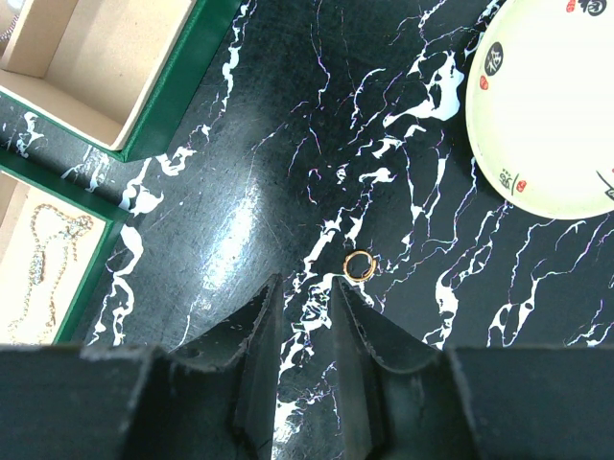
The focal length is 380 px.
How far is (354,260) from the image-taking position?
25.8 cm

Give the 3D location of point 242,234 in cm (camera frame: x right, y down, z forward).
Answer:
(-4.5, 0.0, 24.8)

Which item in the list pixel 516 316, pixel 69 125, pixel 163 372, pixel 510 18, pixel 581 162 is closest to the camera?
pixel 163 372

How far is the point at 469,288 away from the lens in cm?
26.9

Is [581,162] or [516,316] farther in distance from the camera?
[516,316]

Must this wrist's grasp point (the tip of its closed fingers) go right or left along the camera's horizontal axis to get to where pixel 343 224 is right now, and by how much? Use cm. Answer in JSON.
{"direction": "right", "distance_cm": 2.4}

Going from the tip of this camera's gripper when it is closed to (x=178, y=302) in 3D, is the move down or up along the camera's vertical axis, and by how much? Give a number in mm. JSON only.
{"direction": "down", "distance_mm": 28}

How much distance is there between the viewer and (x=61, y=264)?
242 mm

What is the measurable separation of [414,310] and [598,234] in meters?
0.140

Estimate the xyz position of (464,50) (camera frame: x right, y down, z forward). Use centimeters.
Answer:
(9.3, -11.2, 22.6)

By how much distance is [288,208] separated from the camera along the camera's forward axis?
0.245m

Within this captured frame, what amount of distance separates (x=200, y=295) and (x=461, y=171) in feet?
0.636

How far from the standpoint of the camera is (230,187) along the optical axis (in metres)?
0.239

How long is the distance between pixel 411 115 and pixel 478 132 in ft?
0.136

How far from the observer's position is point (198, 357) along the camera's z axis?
7.2 centimetres

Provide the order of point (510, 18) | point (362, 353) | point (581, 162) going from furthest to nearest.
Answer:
point (581, 162) → point (510, 18) → point (362, 353)

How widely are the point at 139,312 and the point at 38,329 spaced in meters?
0.068

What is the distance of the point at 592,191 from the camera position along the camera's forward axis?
0.245m

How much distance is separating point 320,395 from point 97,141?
0.228 m

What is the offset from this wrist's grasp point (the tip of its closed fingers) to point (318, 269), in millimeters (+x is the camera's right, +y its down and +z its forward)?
(7, 5, 109)

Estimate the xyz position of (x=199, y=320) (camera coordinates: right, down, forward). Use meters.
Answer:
(-0.078, 0.061, 0.263)

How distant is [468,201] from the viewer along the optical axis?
9.90 inches

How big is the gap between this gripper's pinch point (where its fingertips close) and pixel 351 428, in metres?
0.065

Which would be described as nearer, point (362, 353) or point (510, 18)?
point (362, 353)

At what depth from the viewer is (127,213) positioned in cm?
23.7

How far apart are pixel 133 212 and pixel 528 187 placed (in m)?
0.255

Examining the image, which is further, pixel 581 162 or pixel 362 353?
pixel 581 162
